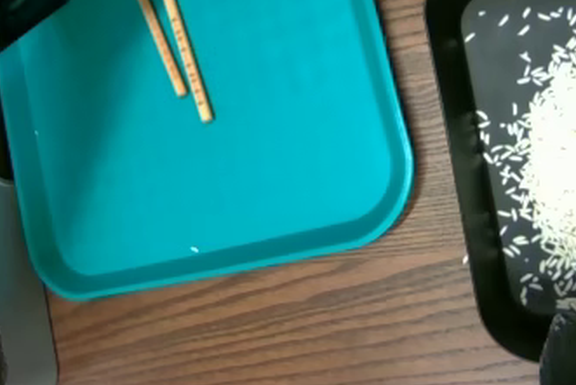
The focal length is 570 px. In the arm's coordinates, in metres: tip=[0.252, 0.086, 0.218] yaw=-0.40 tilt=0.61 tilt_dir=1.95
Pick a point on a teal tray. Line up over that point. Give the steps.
Teal tray: at (167, 199)
Spot straight below the gripper: (458, 202)
Error right in the picture ~ -0.193 m
Error up in the picture ~ -0.012 m
Picture right, in the arm's axes = (cos(yaw), sin(yaw)) = (cos(-0.40), sin(-0.40)) = (0.921, -0.389)
Picture up, in the arm's axes = (-sin(yaw), cos(yaw)) = (0.389, 0.921)
Move = error right * picture right + error up * picture up = -0.193 * (0.921, -0.389) + (-0.012) * (0.389, 0.921) = (-0.182, 0.064) m
New position = tip + move = (0.252, 0.086) + (-0.182, 0.064) = (0.070, 0.150) m
Distance to move = sqrt((-0.182)**2 + 0.064**2) = 0.193 m
Lined up already (within 0.02 m)? 0.193 >= 0.02, so no
